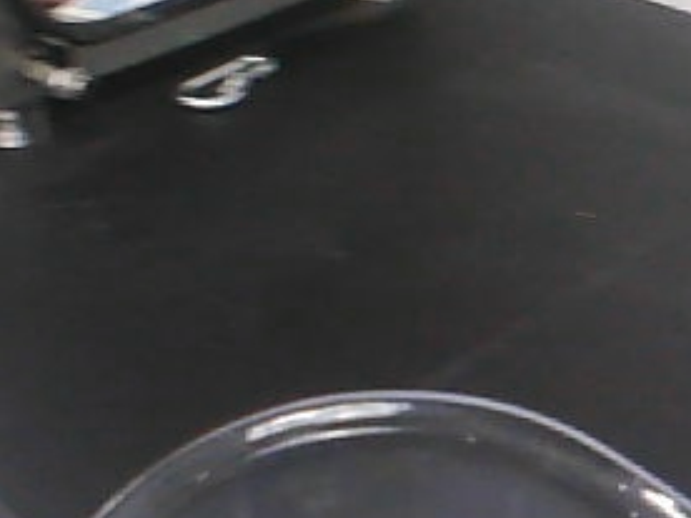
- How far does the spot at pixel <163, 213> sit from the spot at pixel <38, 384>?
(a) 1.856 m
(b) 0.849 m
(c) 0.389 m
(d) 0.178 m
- d
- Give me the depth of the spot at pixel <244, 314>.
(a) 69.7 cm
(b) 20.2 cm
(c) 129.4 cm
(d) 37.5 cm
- a
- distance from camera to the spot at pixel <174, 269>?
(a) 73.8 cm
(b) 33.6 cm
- a
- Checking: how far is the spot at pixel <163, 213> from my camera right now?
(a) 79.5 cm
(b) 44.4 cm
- a
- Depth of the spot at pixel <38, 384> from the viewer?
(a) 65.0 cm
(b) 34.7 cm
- a
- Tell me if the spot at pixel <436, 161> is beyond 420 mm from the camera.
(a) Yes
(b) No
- a
